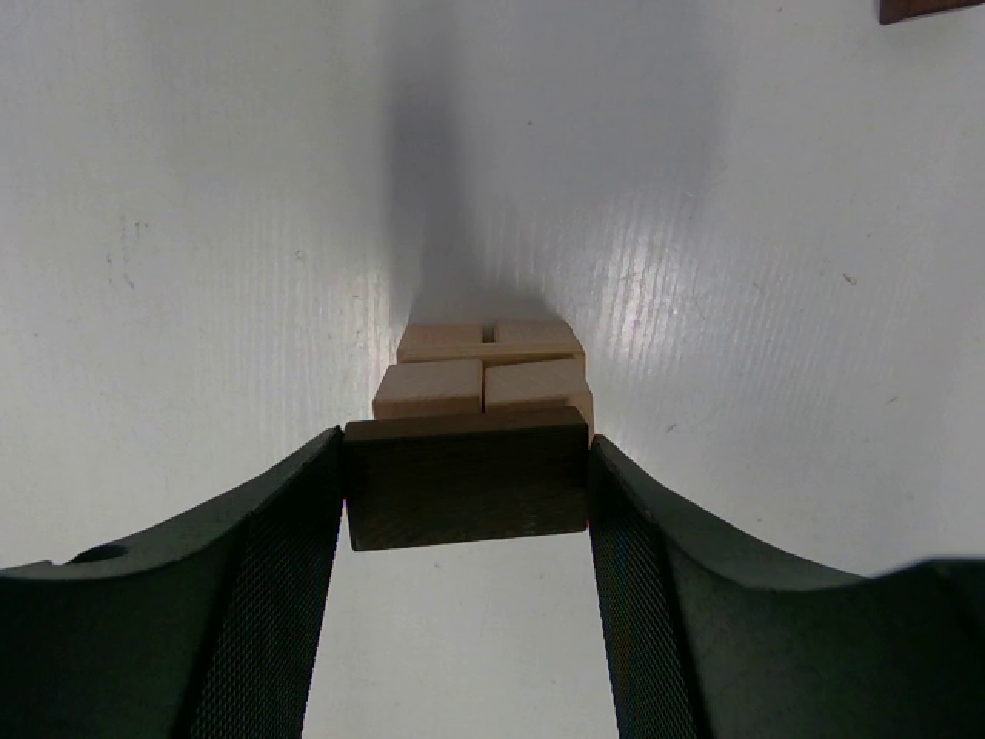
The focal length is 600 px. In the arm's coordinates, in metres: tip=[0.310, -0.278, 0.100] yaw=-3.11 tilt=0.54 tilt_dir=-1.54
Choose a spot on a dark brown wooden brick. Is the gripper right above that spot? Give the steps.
Dark brown wooden brick: at (497, 476)
Where the gripper would land: (466, 444)
Offset right in the picture ≈ 0.008 m
Offset up in the picture ≈ -0.007 m
Picture right, in the arm's axes = (cos(yaw), sin(yaw)) = (cos(-3.11), sin(-3.11)) = (-1.000, -0.032)
Picture up, in the arm's axes = (-sin(yaw), cos(yaw)) = (0.032, -1.000)
Move = offset right · picture right + offset up · picture up = 0.008 · (-1.000, -0.032) + (-0.007) · (0.032, -1.000) = (-0.008, 0.007) m
New position = tip + move = (0.310, -0.278) + (-0.008, 0.007) = (0.302, -0.271) m
Distance to move = √((-0.008)² + 0.007²) = 0.011 m
Lined up (within 0.02 m)? 0.011 < 0.02, so yes
